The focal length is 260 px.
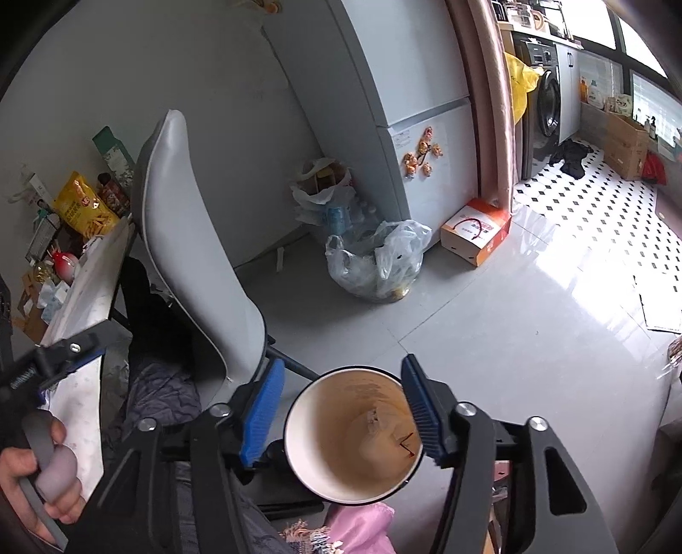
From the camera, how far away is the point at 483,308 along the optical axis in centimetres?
82.4

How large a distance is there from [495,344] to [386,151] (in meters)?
0.701

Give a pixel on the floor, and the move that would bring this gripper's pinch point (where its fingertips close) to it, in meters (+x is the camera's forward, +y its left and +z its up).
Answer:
(511, 341), offset (0.589, -0.559, -0.124)

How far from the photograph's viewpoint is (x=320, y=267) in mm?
1189

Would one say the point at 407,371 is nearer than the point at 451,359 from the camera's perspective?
Yes

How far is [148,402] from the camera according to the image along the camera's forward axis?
30.4cm

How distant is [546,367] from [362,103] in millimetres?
985

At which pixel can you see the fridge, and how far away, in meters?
(417, 106), 0.614 meters

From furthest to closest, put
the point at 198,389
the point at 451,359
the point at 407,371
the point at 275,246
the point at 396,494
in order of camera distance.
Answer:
the point at 275,246, the point at 451,359, the point at 396,494, the point at 198,389, the point at 407,371

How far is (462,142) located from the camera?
0.780 metres

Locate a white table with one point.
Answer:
[91,272]

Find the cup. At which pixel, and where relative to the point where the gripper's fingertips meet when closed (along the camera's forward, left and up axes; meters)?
(354, 434), offset (0.429, -0.029, -0.303)

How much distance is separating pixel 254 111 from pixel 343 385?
1.048 meters

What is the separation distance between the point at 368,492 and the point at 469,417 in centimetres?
41.1

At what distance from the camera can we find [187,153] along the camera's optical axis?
0.323m

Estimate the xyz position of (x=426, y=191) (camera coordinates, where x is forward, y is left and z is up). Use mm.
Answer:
(835, -299, 353)

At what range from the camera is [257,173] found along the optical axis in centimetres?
103.0

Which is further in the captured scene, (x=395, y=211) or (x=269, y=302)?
(x=269, y=302)

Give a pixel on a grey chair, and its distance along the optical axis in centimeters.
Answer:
(187, 238), 33.8 centimeters

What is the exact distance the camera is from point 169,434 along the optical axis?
0.214 ft

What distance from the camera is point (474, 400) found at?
66.4 cm

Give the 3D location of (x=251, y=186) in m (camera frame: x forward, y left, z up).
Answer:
(1.055, 0.402, 0.474)
